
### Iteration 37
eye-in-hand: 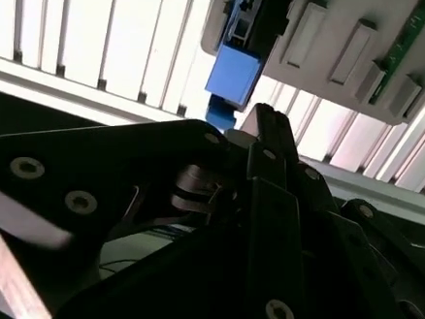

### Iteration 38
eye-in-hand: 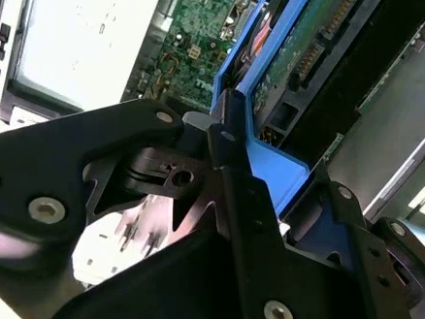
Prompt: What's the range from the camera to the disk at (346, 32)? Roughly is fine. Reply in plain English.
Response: About 122 millimeters from the camera.

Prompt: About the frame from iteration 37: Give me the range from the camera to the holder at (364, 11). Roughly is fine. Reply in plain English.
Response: It's about 306 millimeters away.

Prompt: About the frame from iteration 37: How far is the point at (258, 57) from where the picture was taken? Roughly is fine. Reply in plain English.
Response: 186 millimeters or so.

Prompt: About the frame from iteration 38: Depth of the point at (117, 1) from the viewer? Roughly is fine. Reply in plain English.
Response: I'd estimate 264 millimeters.

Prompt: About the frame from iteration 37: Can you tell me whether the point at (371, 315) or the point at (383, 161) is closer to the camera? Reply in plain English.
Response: The point at (371, 315), I think.

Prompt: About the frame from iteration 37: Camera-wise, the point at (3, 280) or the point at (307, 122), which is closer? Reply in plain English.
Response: The point at (3, 280) is closest.

